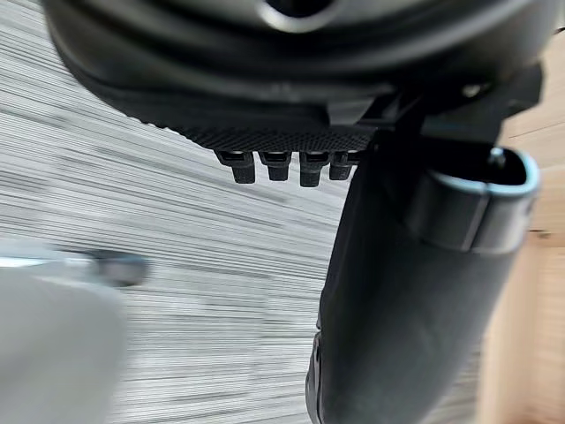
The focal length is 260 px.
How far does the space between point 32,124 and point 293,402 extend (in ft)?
2.808

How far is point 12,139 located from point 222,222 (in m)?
0.398

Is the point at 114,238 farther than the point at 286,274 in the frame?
No

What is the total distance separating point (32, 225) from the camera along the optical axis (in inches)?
18.41

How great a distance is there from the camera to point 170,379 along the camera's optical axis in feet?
1.872

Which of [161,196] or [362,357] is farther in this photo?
[161,196]

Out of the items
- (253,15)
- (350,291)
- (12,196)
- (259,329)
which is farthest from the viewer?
(259,329)

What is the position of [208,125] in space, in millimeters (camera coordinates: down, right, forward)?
(-23, -20, 62)

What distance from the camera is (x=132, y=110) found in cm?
5.8

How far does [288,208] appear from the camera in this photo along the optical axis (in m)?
0.729

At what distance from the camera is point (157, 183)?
1.840 feet

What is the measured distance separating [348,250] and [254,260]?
628 mm

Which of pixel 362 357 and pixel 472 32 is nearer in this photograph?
pixel 472 32

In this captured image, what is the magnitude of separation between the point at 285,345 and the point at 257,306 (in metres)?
0.145

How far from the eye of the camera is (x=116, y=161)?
1.732ft

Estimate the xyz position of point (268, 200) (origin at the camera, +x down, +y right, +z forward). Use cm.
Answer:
(-6.6, -6.8, 69.8)

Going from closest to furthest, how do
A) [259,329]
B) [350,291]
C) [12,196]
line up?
[350,291], [12,196], [259,329]

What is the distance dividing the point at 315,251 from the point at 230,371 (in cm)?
37.6

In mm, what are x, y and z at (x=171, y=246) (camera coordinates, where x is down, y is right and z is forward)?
(46, -266, 572)

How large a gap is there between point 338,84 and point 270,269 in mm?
670

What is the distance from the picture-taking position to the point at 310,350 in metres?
0.755

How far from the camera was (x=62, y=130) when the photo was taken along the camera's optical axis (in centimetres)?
49.0

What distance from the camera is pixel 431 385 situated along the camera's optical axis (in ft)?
0.202
